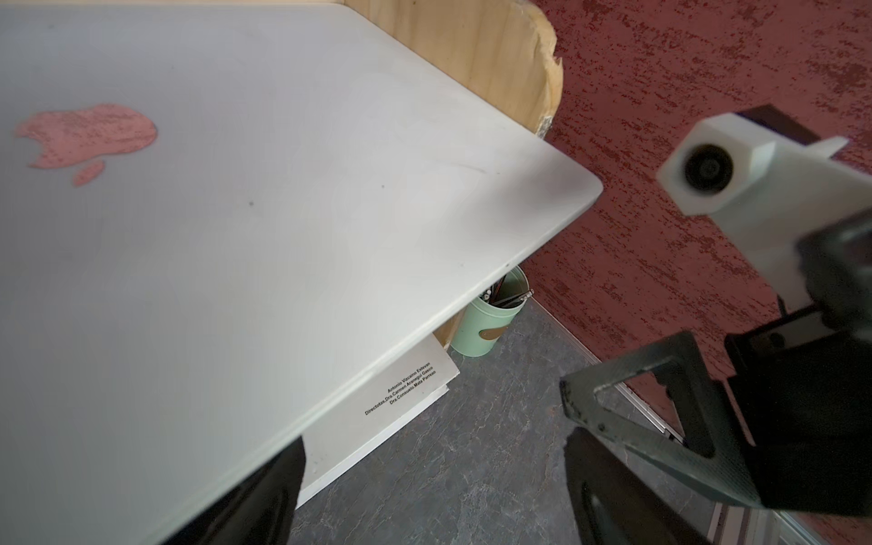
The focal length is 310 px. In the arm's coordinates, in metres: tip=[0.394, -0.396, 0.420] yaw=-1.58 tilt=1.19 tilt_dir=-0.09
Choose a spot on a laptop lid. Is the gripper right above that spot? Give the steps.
Laptop lid: at (283, 212)
Spot straight below the gripper: (373, 527)
Offset right in the image ≈ -0.063 m
Offset up in the image ≈ 0.068 m
Image right, in the arm's axes = (cos(yaw), sin(yaw)) = (cos(-1.58), sin(-1.58)) = (-0.009, -1.000)
Image up, in the arm's axes = (-sin(yaw), cos(yaw)) = (1.000, -0.009)
Move = offset right · image right + offset up · image up = -0.063 · (-0.009, -1.000) + 0.068 · (1.000, -0.009) = (0.069, 0.062) m
New position = tip + move = (0.394, -0.396) + (0.069, 0.062) = (0.463, -0.334) m
Distance to move = √(0.069² + 0.062²) = 0.093 m
Lined up (within 0.02 m)? 0.093 ≥ 0.02, so no
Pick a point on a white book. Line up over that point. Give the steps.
White book: at (414, 377)
Spot straight below the gripper: (373, 527)
Offset right in the image ≈ 0.012 m
Offset up in the image ≈ 0.082 m
Image right, in the arm's axes = (cos(yaw), sin(yaw)) = (cos(-1.58), sin(-1.58)) = (-0.009, -1.000)
Image up, in the arm's axes = (-sin(yaw), cos(yaw)) = (1.000, -0.009)
Move = offset right · image right + offset up · image up = 0.012 · (-0.009, -1.000) + 0.082 · (1.000, -0.009) = (0.082, -0.013) m
New position = tip + move = (0.394, -0.396) + (0.082, -0.013) = (0.476, -0.409) m
Distance to move = √(0.082² + (-0.013)²) = 0.083 m
Lined up to begin with (within 0.02 m)? 0.083 ≥ 0.02, so no
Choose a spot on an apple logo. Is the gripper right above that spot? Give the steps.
Apple logo: at (85, 136)
Spot straight below the gripper: (373, 527)
Offset right in the image ≈ -0.146 m
Offset up in the image ≈ 0.094 m
Image right, in the arm's axes = (cos(yaw), sin(yaw)) = (cos(-1.58), sin(-1.58)) = (-0.009, -1.000)
Image up, in the arm's axes = (-sin(yaw), cos(yaw)) = (1.000, -0.009)
Move = offset right · image right + offset up · image up = -0.146 · (-0.009, -1.000) + 0.094 · (1.000, -0.009) = (0.095, 0.145) m
New position = tip + move = (0.394, -0.396) + (0.095, 0.145) = (0.489, -0.251) m
Distance to move = √(0.095² + 0.145²) = 0.173 m
Lined up (within 0.02 m)? 0.173 ≥ 0.02, so no
